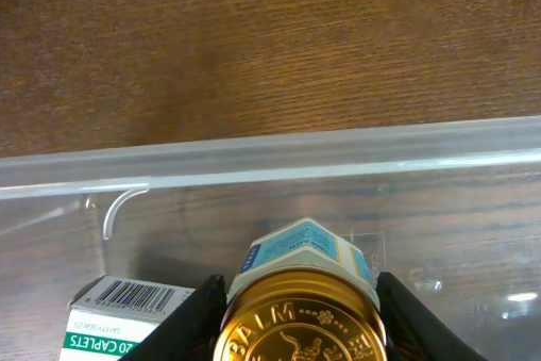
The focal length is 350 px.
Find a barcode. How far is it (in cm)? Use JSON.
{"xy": [132, 296], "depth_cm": 13.4}
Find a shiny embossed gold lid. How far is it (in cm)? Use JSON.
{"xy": [302, 317], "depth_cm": 7.1}
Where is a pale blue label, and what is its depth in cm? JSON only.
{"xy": [307, 234], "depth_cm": 10.7}
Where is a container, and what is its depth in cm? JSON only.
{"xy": [487, 207], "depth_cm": 14.6}
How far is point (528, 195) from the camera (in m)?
0.145
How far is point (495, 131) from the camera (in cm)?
14.3
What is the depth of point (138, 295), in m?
0.136
